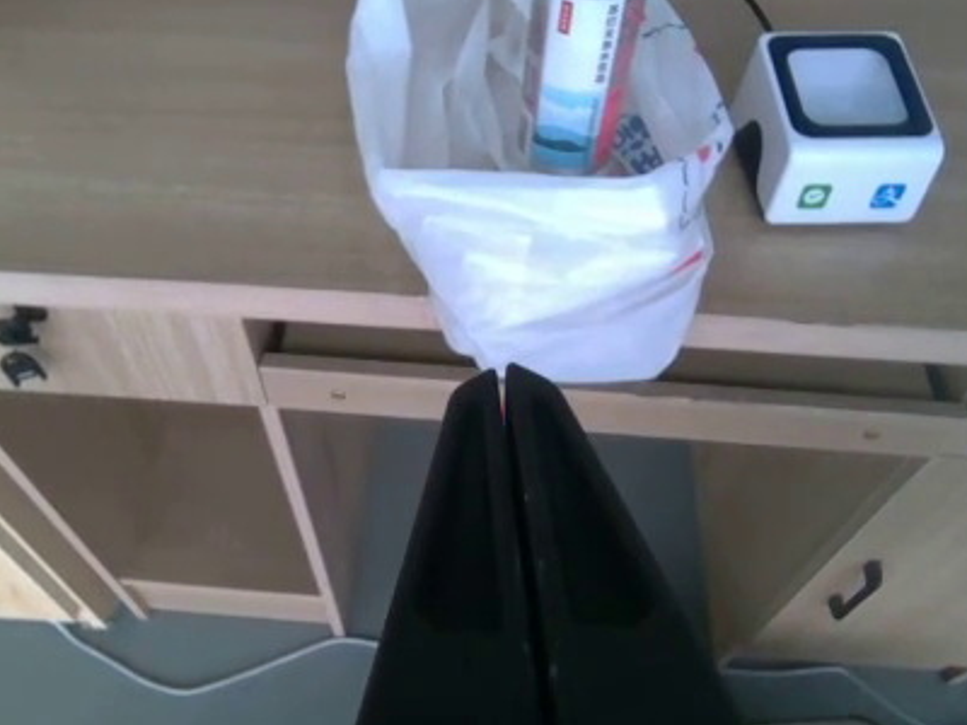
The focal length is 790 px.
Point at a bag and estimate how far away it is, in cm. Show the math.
Position in the image: (549, 247)
Edge pixels: (368, 181), (707, 181)
Span in the image = 707 - 368 = 339 px
True span: about 16.1 cm
Distance = focal length * true span / span in the image = 790 * 16.1 / 339 = 37.5 cm
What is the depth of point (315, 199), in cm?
48.3
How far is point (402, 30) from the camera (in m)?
0.509
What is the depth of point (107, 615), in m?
1.001
